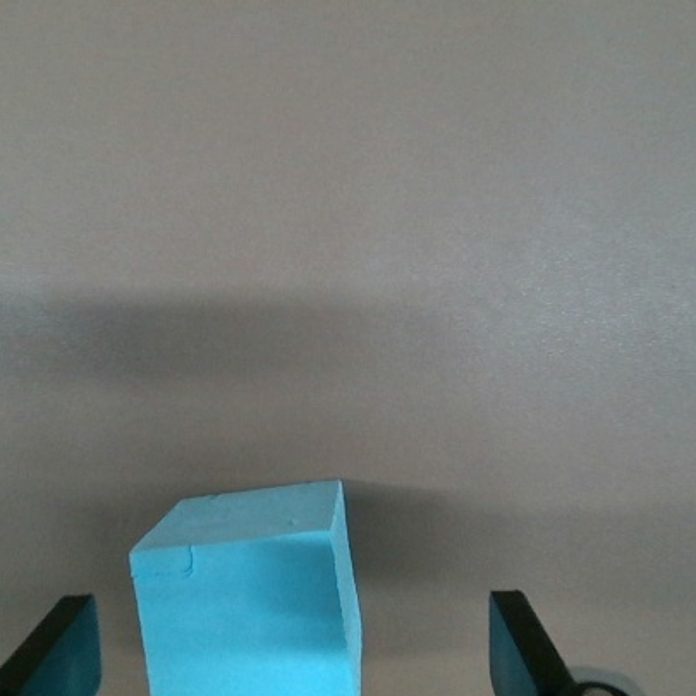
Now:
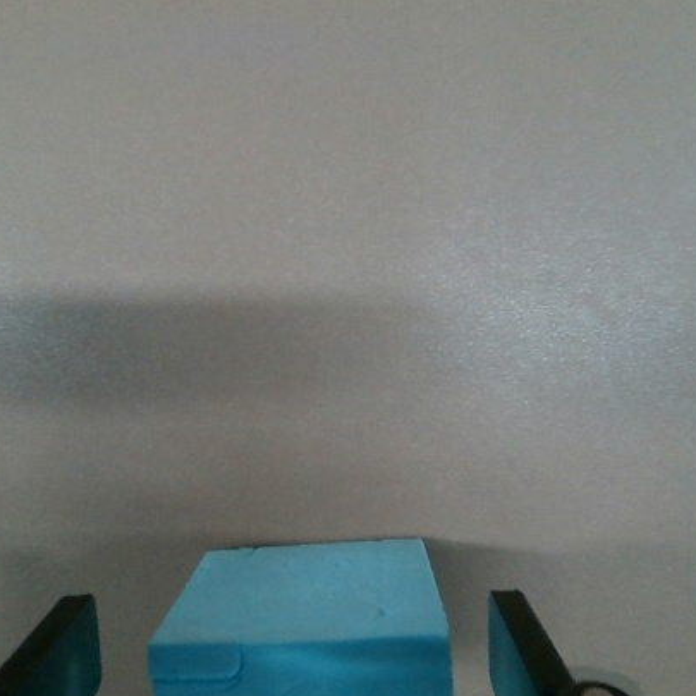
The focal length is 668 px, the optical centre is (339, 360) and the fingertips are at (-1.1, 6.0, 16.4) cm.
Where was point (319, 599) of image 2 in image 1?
[252, 520]
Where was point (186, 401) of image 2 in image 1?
[176, 380]
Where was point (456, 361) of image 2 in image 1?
[380, 349]
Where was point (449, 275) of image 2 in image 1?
[373, 284]
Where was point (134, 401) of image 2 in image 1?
[137, 380]
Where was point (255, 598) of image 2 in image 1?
[207, 523]
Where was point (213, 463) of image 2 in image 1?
[196, 427]
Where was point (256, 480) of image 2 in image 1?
[228, 440]
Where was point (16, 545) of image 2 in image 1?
[52, 489]
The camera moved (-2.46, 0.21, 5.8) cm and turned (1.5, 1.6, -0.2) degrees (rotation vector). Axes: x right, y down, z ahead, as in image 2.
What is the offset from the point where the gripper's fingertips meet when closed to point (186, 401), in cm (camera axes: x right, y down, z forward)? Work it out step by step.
In image 1: (176, 380)
Lens distortion: small
With the camera's turn undone = (176, 380) rotated by (-1.5, -1.6, 0.2) degrees = (156, 397)
Disparity in x = 156 - 186 = -30 px
Pixels from centre = 156 - 339 = -183 px
Depth = (focal length * move right - pixels from centre * move ahead) / disparity = (668 * (-2.46) - (-183) * 5.8) / (-30) = (-1643.28 - (-1061.4)) / (-30) = -581.88 / (-30) = 19.4 cm
Right of the camera = (x - centre x) * depth / focal length = (186 - 339) * 19.4 / 668 = -4.4 cm
Down from the camera = (y - centre y) * depth / focal length = (401 - 360) * 19.4 / 668 = 1.2 cm
From the fingertips = (right, down, depth) - fingertips = (-4.4, 1.2, 19.4) - (-1.1, 6.0, 16.4) = (-3.3, -4.8, 3.0) cm
Would the fingertips close on that exact spot? no
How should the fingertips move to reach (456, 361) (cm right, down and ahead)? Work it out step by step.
In image 1: (380, 349)
Lens distortion: small
With the camera's turn undone = (380, 349) rotated by (-1.5, -1.6, 0.2) degrees = (361, 367)
Disparity in x = 361 - 456 = -95 px
Pixels from centre = 361 - 339 = 22 px
Depth = (focal length * move right - pixels from centre * move ahead) / disparity = (668 * (-2.46) - 22 * 5.8) / (-95) = (-1643.28 - 127.6) / (-95) = -1770.88 / (-95) = 18.6 cm
Right of the camera = (x - centre x) * depth / focal length = (456 - 339) * 18.6 / 668 = 3.3 cm
Down from the camera = (y - centre y) * depth / focal length = (361 - 360) * 18.6 / 668 = 0.0 cm
From the fingertips = (right, down, depth) - fingertips = (3.3, 0.0, 18.6) - (-1.1, 6.0, 16.4) = (4.4, -6.0, 2.2) cm
Would the fingertips close on that exact spot? no
